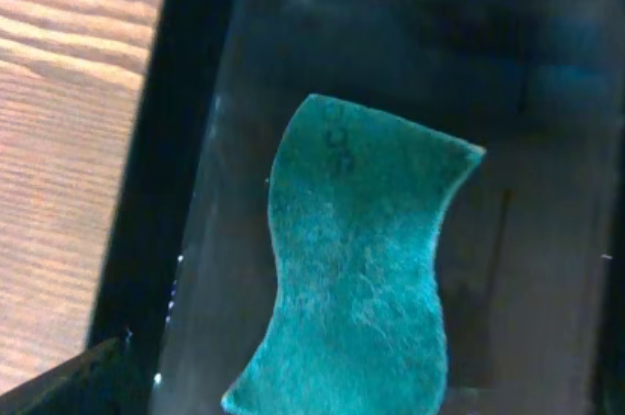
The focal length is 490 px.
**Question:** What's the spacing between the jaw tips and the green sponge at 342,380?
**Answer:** That's about 7.9 cm.

